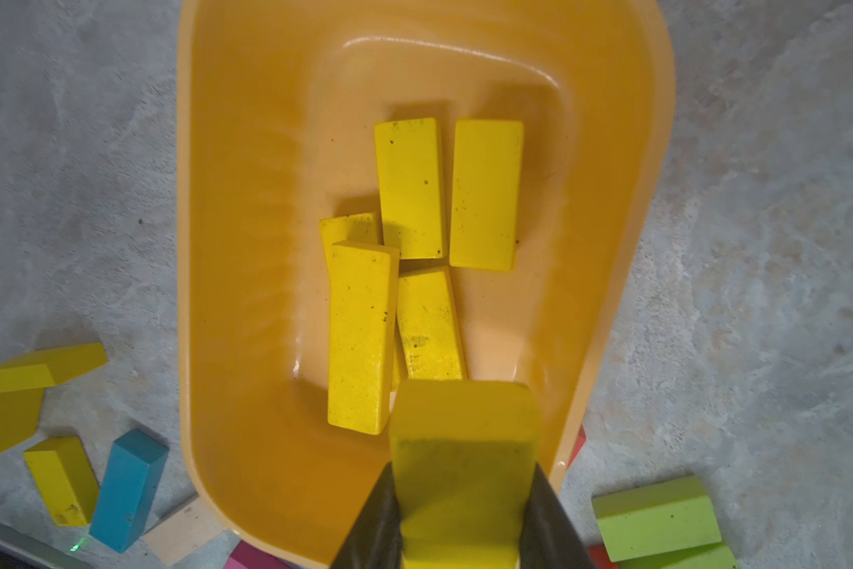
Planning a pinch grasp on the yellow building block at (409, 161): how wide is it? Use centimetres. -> A gripper closing on the yellow building block at (409, 161) needs an opening of about 3.0 centimetres.
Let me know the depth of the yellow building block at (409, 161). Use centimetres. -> From the look of it, the yellow building block at (409, 161) is 16.1 centimetres from the camera.
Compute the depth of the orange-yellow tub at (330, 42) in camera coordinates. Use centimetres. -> Measured from the camera, the orange-yellow tub at (330, 42) is 16.2 centimetres away.
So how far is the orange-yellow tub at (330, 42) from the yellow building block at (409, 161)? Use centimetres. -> The orange-yellow tub at (330, 42) and the yellow building block at (409, 161) are 6.3 centimetres apart.
